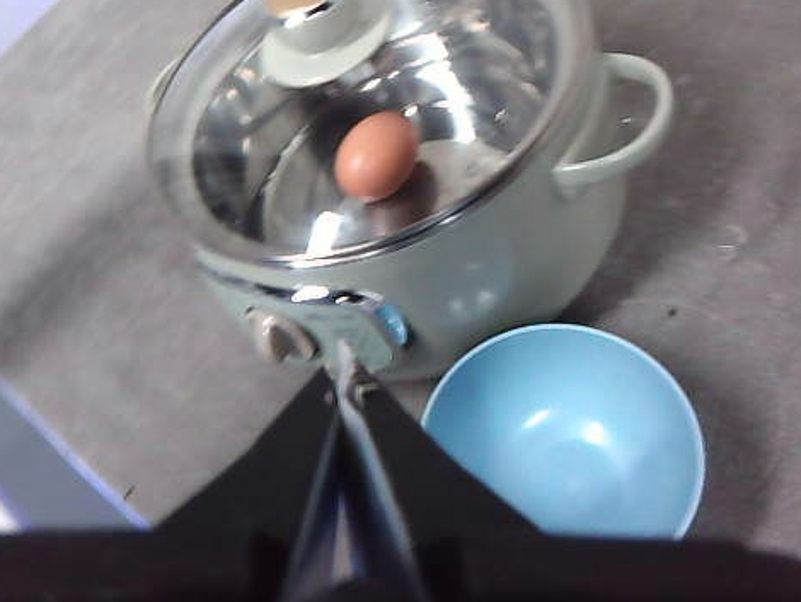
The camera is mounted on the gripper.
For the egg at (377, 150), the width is 2.1 in.
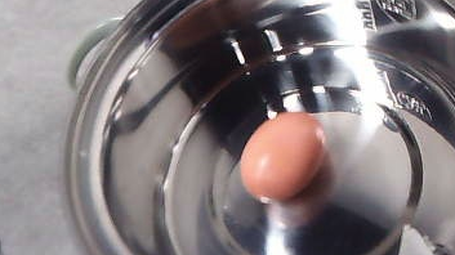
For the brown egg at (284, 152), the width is 2.2 in.
